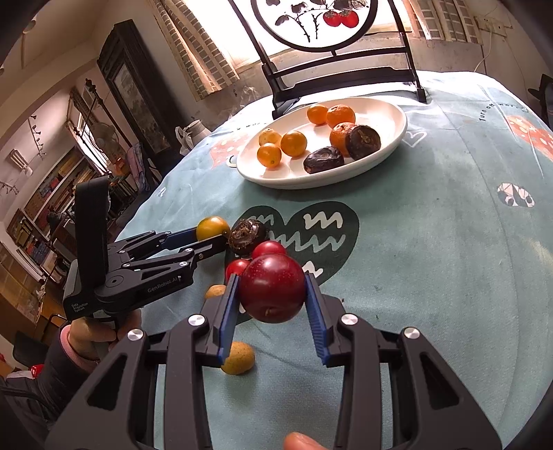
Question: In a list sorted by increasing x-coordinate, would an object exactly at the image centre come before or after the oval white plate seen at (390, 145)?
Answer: before

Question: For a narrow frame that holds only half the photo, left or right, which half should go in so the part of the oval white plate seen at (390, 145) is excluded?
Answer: left

